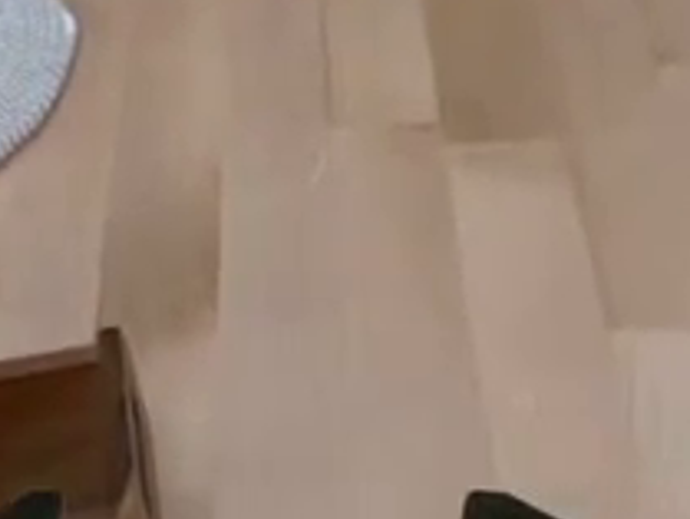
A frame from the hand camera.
What's the depth to the point at (x=358, y=289)?
1: 8.8 cm
2: 41.3 cm
3: 19.1 cm
2: 41.3 cm

Determine the distance from the point at (x=212, y=259) to the point at (x=434, y=395).
1: 5.1 cm
2: 10.6 cm
3: 7.3 cm
4: 3.5 cm
2: 10.6 cm

How far is the point at (x=100, y=117) to the point at (x=526, y=147)?
1: 9.5 cm
2: 18.6 cm
3: 4.9 cm
2: 18.6 cm

The point at (x=212, y=259) is how far from the camera?
1: 60.9 cm
2: 29.7 cm
3: 42.5 cm
3: 42.5 cm

If I'm looking through this camera, how far away is the point at (x=100, y=117)?
1: 48.2 cm
2: 27.7 cm
3: 15.9 cm
1: 48.2 cm

